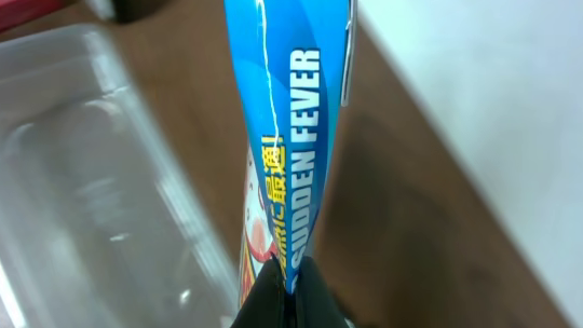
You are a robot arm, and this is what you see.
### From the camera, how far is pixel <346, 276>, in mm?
It's 386 mm away.

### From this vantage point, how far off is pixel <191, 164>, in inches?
Roughly 14.6 in.

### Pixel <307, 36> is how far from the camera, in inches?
Roughly 2.8 in.

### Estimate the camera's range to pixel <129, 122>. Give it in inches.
Close to 14.4 in.

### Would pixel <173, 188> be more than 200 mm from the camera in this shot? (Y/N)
Y

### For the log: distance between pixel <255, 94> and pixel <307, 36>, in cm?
They're about 1.6 cm apart.

